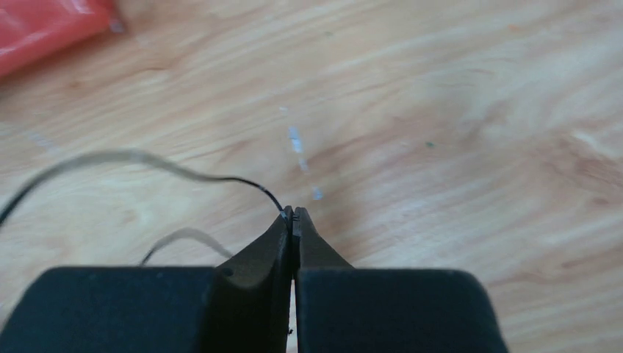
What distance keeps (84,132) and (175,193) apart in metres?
0.072

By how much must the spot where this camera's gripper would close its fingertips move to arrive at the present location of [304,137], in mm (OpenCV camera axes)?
(4, -40, 25)

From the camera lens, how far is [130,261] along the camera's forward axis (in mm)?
184

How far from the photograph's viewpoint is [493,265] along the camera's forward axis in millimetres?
158

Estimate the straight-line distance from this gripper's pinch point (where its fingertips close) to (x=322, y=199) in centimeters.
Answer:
2.7

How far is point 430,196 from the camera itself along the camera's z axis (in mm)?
164

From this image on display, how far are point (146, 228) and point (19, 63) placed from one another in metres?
0.113

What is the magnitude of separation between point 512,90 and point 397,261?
10.6 centimetres

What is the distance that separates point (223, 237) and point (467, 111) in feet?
0.486

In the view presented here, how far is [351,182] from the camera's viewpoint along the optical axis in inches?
6.68

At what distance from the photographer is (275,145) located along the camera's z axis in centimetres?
17.6

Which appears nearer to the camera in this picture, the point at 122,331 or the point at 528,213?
the point at 122,331

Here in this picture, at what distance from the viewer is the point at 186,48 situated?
18.6 cm

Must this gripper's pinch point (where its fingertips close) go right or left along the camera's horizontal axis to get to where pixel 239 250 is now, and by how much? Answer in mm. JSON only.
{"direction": "left", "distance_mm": 33}

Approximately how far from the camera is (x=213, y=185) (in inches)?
7.08

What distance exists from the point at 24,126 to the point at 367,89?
0.215 m

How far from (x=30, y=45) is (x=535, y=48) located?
262 millimetres

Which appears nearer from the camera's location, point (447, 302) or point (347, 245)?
point (447, 302)

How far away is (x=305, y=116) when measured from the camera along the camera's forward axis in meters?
0.175

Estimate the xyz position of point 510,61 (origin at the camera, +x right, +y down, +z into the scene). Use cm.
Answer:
(10.5, -5.9, 16.2)

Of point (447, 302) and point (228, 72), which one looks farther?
point (228, 72)

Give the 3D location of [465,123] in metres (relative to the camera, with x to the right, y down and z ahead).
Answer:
(0.082, -0.027, 0.163)

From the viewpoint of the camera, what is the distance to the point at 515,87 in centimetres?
16.1

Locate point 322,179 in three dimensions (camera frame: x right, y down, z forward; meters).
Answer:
(0.007, 0.003, 0.172)

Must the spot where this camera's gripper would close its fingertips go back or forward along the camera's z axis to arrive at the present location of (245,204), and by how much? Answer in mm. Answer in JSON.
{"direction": "forward", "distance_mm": 28}
